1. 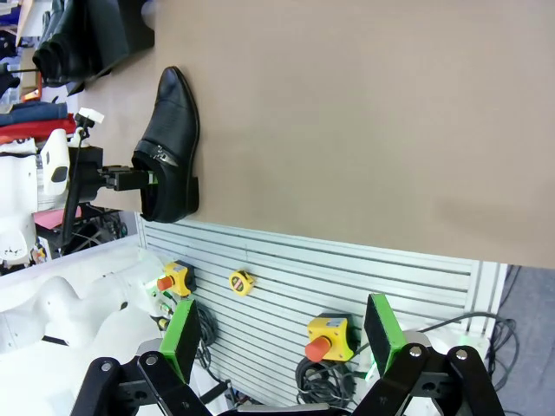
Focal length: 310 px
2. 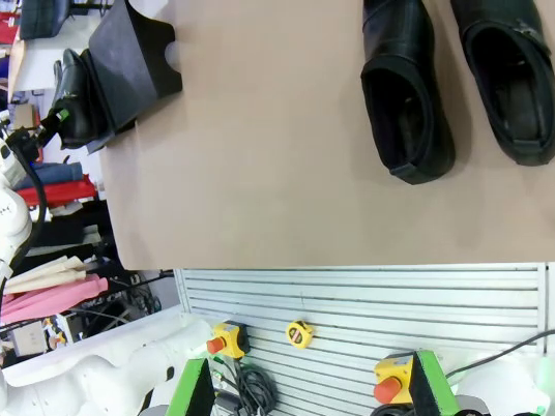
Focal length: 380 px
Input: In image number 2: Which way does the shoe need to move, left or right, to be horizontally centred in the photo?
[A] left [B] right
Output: A
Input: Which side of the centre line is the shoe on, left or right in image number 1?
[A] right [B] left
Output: B
